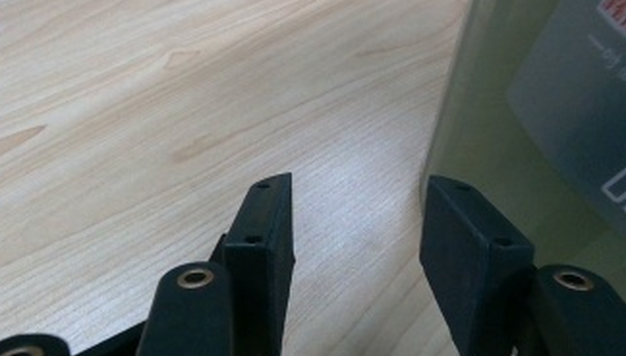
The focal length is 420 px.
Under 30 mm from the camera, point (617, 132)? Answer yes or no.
No
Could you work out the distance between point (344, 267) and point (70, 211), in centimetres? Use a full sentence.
The Euclidean distance from point (344, 267) to point (70, 211) measures 11.2 cm.
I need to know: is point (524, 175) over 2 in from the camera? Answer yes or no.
Yes
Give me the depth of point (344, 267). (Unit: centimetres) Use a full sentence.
In camera coordinates, point (344, 267) has a depth of 16.1 cm.
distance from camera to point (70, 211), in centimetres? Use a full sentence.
The camera sees point (70, 211) at a depth of 16.9 cm.
